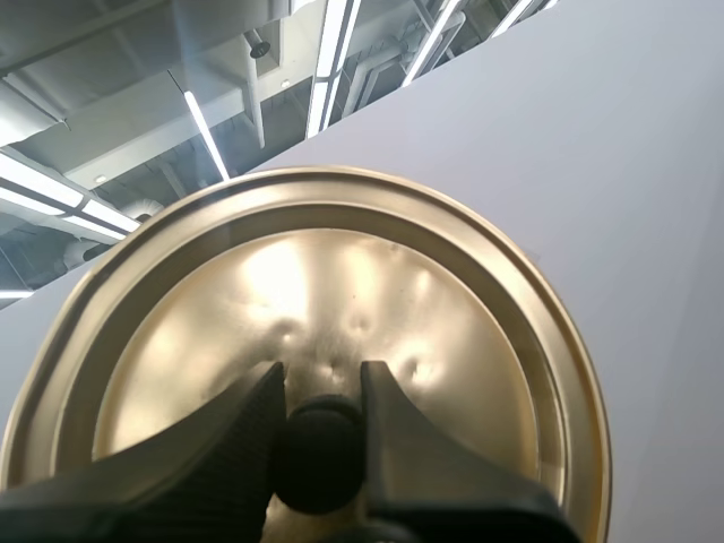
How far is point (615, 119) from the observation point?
26.7 cm

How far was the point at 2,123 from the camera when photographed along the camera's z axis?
375 millimetres

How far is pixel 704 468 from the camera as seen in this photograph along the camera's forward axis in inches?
11.46

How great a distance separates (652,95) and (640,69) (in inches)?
0.70

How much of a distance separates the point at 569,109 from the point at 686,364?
0.606 ft

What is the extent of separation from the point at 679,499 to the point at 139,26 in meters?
0.52

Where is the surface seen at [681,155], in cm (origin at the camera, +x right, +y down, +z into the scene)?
(19.9, -6.9, 27.7)

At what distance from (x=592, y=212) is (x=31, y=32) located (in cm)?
41.4

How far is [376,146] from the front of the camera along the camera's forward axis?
0.757 ft

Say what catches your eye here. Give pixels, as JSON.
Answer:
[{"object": "lid", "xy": [304, 306]}]

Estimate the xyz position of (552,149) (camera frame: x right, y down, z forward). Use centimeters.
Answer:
(10.8, -6.7, 25.6)

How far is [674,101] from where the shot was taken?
10.91 inches

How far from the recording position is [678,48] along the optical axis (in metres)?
0.28

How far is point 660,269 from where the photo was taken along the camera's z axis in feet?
0.91

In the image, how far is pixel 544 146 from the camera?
255 mm

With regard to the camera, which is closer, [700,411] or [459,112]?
[459,112]

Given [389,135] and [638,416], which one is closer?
[389,135]
